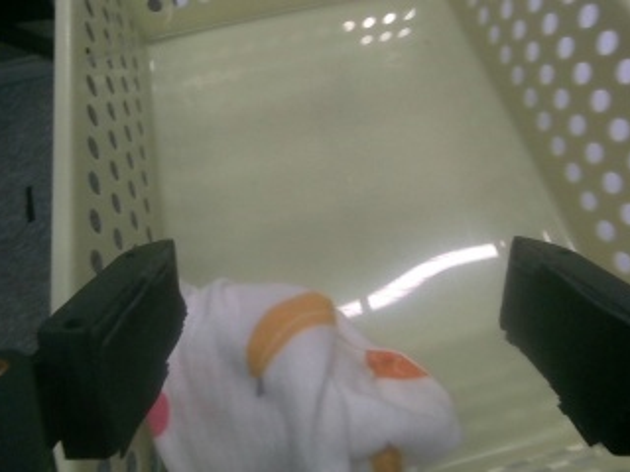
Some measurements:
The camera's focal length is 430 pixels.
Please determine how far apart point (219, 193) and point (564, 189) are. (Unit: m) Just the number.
0.169

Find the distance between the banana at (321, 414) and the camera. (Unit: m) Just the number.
No banana in this image.

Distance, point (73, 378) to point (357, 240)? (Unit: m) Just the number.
0.160

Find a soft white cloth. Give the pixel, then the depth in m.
(306, 392), 0.113 metres

